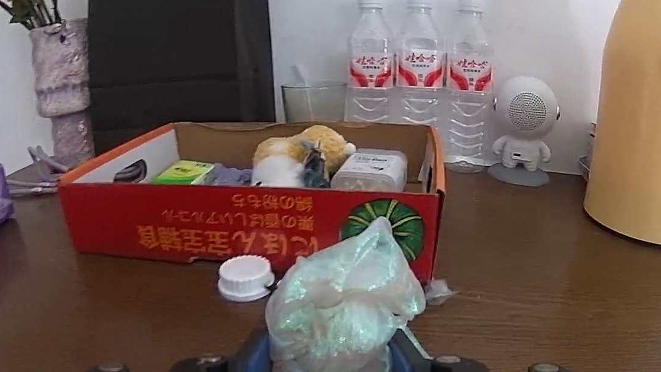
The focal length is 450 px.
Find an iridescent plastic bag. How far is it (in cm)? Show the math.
Location: (335, 313)
Opposite edges: (267, 306), (393, 334)
Span in pixels = sqrt((393 - 267)^2 + (334 - 306)^2) = 129 px
Real span ≈ 3.7 cm
Distance from the camera = focal length * real span / span in pixels = 450 * 3.7 / 129 = 12.9 cm
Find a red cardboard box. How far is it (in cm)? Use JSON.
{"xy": [130, 219], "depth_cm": 34.1}
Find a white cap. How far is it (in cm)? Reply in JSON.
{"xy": [247, 277], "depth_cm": 30.3}
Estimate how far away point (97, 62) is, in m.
0.544
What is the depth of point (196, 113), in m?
0.539
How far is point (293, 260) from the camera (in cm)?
32.8
